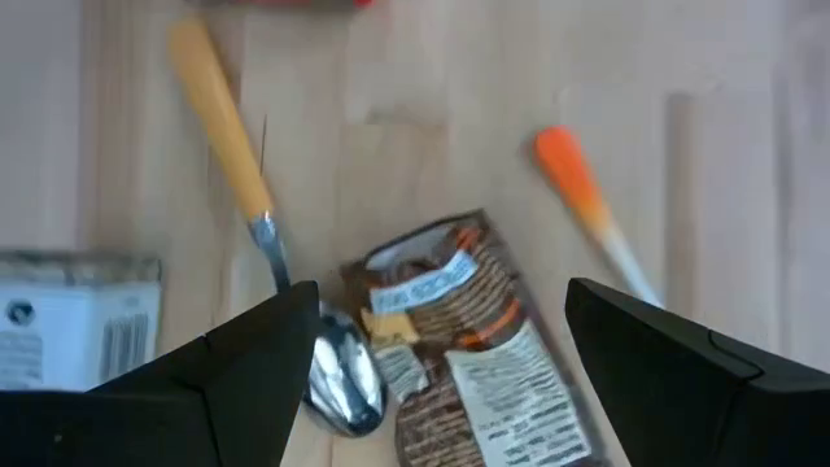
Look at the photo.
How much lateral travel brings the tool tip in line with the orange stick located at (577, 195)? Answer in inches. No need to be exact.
2 inches to the right
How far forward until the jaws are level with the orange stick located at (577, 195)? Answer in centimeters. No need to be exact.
About 7 centimeters
